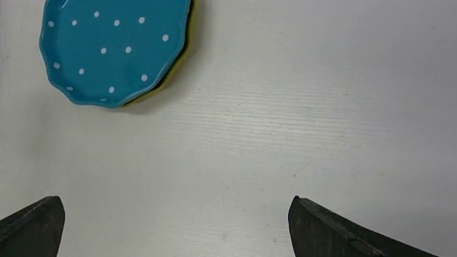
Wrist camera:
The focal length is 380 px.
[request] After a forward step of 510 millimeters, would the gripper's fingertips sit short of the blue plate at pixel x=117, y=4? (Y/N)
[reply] N
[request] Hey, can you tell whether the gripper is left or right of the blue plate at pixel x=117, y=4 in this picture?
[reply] right
